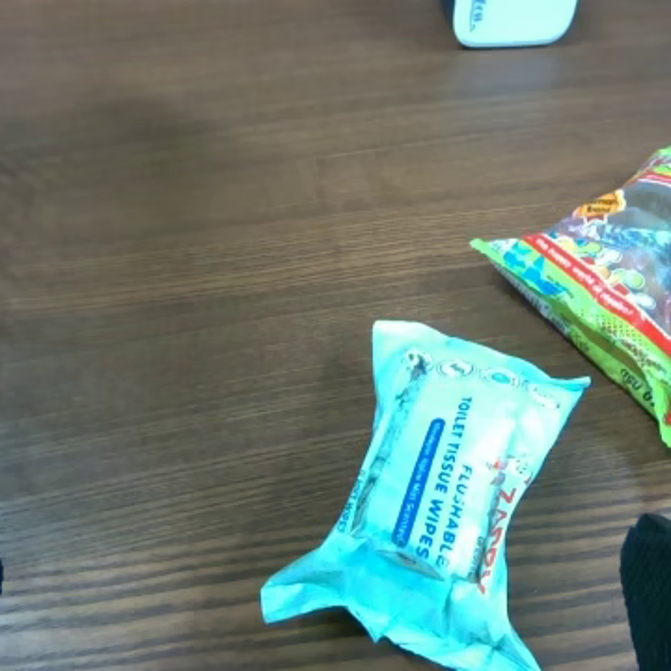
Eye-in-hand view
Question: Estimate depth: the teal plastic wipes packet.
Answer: 17.2 centimetres

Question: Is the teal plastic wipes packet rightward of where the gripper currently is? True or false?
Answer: true

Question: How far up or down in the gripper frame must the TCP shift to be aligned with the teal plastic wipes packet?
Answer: 6.2 centimetres down

